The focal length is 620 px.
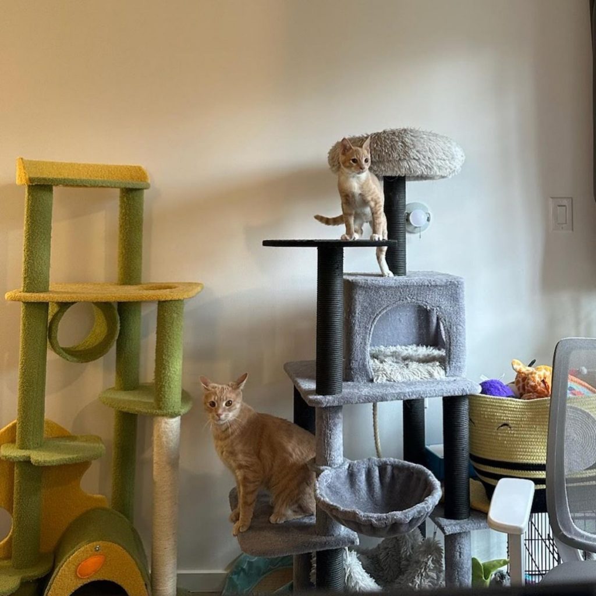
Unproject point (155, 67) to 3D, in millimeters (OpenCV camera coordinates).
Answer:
(-408, -660, 1775)

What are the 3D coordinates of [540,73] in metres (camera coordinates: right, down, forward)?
(0.74, -0.68, 1.88)

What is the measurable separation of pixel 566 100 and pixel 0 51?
1660mm

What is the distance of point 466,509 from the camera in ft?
5.03

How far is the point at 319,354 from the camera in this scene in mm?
1439

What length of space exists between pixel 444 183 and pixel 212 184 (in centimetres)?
69

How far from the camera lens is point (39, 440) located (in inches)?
61.3

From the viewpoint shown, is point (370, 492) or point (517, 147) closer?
point (370, 492)

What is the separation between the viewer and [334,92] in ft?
5.98

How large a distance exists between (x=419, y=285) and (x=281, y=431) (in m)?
0.50

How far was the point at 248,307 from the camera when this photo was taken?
183 cm

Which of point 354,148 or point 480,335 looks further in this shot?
point 480,335

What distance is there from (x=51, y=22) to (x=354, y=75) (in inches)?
34.4

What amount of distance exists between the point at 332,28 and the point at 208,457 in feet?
4.31

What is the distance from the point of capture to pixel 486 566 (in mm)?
1782

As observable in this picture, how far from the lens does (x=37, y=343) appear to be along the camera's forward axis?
1536 millimetres

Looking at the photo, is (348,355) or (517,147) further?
(517,147)

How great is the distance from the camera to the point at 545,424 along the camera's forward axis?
4.91 ft

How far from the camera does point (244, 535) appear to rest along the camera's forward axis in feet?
4.78

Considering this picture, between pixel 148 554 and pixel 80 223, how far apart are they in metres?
1.00

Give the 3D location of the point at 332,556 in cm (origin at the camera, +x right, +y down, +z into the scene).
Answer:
(8, 62, 148)
